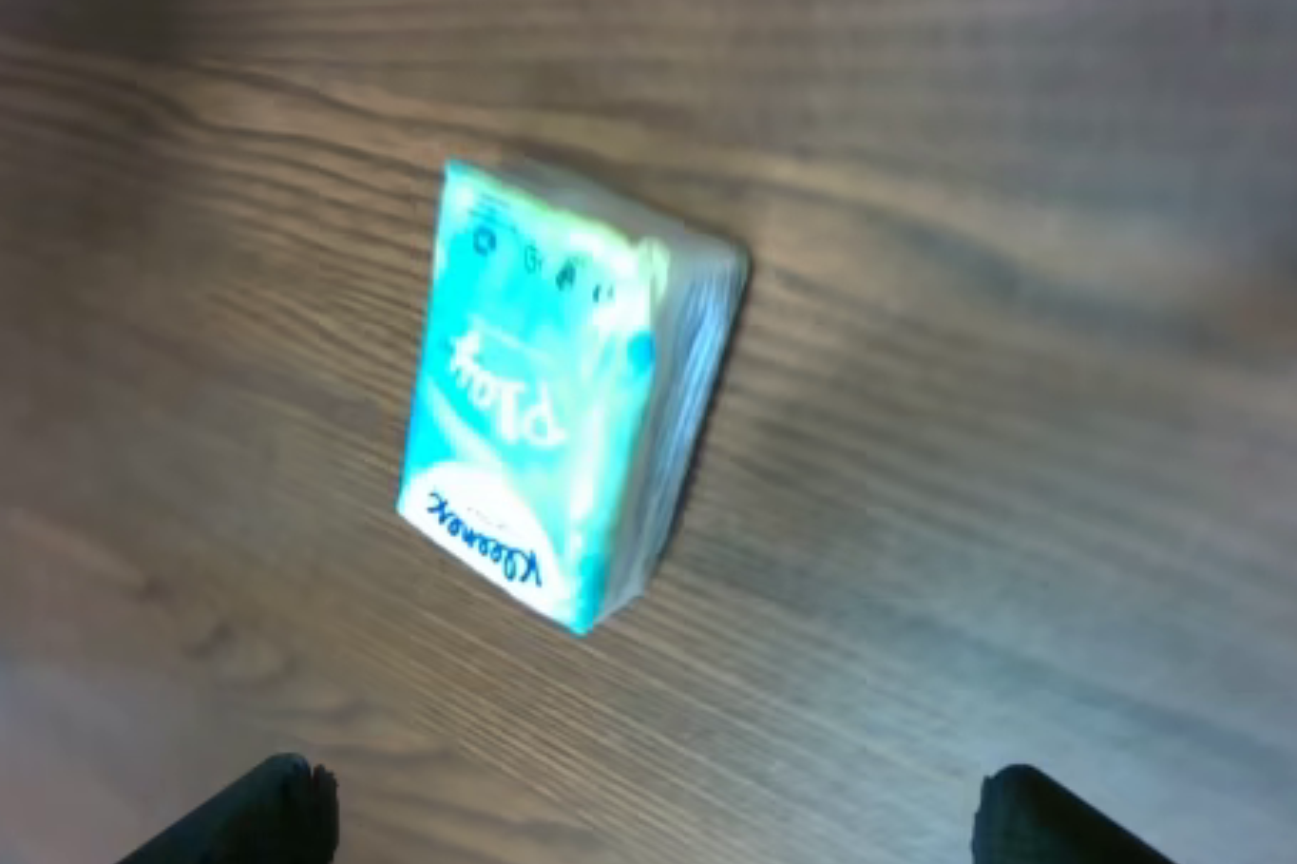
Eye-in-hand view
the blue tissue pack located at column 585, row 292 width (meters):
0.052
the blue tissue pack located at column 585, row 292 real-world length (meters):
0.074
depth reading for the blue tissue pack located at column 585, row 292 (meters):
0.149
